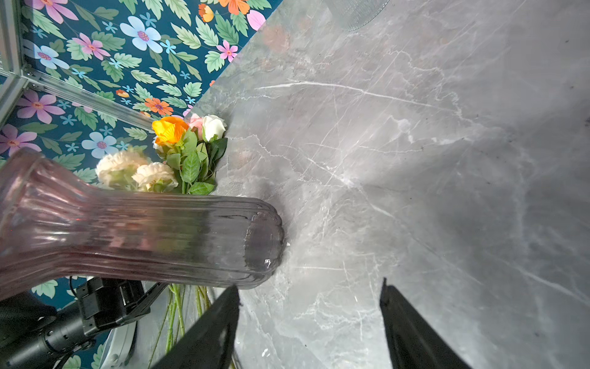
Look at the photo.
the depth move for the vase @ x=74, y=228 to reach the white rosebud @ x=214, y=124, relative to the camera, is farther
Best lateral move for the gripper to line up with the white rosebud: left.
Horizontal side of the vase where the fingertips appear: right
